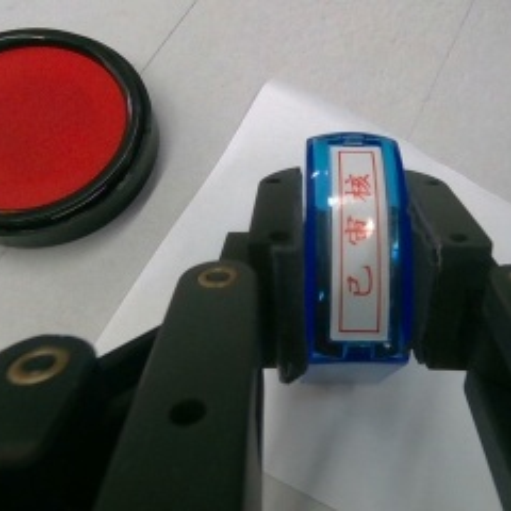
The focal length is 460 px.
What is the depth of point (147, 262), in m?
0.133
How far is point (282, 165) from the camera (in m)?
0.147
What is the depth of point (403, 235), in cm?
9.6
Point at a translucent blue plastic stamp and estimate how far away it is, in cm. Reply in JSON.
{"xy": [356, 216], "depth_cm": 9.6}
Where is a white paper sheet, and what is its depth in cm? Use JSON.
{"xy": [371, 446], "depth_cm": 12.1}
